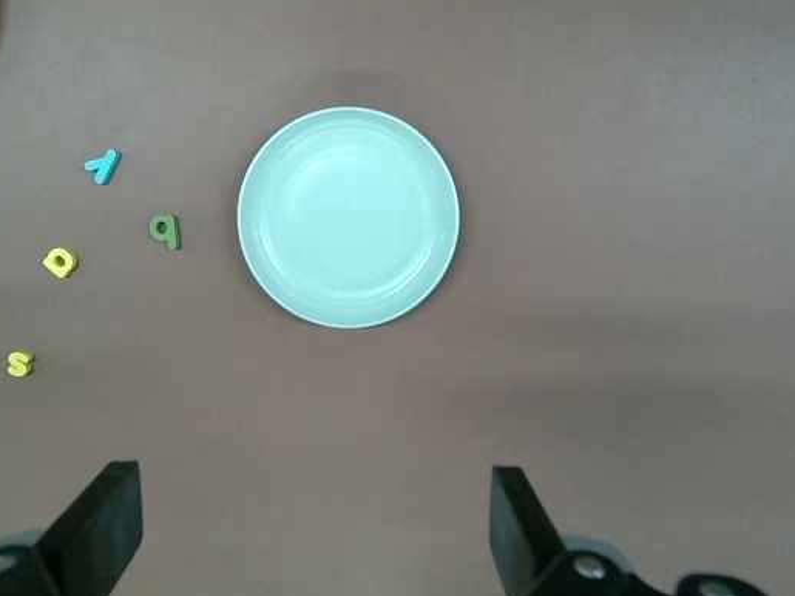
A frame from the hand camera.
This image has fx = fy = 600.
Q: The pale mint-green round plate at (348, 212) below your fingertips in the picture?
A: no
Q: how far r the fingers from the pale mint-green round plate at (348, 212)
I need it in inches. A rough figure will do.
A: 16 inches
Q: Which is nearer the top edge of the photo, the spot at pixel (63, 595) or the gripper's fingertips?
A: the gripper's fingertips
